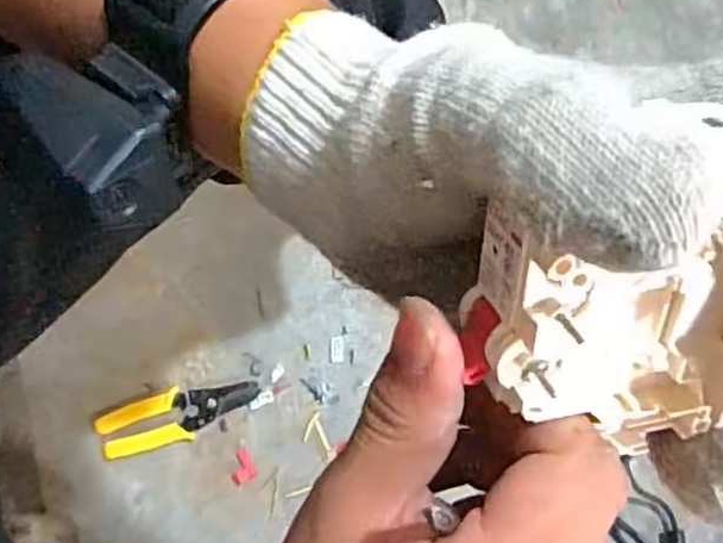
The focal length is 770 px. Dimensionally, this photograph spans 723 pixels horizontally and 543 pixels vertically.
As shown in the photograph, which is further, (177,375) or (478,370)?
(177,375)

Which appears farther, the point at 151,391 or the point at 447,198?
the point at 151,391

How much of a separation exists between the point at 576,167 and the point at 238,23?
0.13 meters

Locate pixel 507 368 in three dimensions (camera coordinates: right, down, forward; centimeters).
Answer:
(3.2, 2.1, 16.5)

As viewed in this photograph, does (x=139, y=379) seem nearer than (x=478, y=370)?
No

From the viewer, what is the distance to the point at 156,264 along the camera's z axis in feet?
2.59

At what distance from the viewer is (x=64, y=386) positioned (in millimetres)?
769

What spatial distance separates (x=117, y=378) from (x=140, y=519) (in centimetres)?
14.4

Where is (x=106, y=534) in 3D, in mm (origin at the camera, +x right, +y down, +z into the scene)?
(-254, 262, 765)

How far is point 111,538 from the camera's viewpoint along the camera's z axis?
2.509 feet

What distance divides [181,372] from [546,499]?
2.228ft

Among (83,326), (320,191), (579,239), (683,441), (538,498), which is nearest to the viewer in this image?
(579,239)

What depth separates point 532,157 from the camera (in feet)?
0.46

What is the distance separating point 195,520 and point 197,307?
0.22 m

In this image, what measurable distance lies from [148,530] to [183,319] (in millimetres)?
214

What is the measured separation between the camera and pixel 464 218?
176mm

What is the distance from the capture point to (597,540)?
161 millimetres

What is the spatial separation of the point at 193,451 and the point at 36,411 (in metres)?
0.16

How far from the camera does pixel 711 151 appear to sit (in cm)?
15.7

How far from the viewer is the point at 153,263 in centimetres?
79.0

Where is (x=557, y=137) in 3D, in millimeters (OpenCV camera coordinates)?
(35, -24, 138)

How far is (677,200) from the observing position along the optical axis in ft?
0.42

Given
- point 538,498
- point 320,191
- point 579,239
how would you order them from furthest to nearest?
point 320,191
point 538,498
point 579,239
